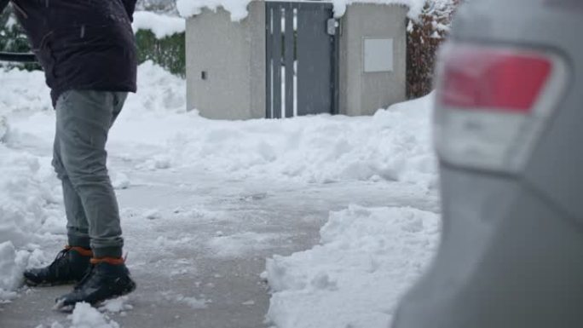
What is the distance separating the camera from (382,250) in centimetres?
512

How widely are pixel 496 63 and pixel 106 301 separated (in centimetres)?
290

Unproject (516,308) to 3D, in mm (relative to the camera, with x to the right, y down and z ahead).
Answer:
(441, 284, 1842)

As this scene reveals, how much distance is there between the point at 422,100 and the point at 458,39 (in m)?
11.3

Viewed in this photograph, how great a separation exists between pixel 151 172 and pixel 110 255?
4786 millimetres

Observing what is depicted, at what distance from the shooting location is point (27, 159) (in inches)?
324

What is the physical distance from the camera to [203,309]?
4.36 metres

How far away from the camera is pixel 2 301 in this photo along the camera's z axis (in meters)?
4.43

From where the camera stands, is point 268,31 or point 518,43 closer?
point 518,43

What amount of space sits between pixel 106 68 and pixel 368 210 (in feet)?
8.01

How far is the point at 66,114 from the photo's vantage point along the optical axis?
13.9ft

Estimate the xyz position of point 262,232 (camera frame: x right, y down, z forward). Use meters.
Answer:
(-0.19, 0.45, 6.16)

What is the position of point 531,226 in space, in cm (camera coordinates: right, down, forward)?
(46, 12, 180)

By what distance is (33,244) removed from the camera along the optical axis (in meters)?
5.53

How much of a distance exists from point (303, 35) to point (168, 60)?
200 inches

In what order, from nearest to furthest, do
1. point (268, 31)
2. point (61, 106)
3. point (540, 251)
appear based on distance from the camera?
1. point (540, 251)
2. point (61, 106)
3. point (268, 31)

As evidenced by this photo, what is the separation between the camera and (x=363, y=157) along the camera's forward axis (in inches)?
343

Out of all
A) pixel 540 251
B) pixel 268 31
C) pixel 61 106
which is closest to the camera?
pixel 540 251

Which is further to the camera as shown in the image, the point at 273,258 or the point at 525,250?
the point at 273,258

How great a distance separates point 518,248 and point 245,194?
19.4ft

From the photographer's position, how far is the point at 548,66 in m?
1.82

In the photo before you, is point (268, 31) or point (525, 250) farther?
point (268, 31)

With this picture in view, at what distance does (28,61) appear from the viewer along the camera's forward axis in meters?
4.88
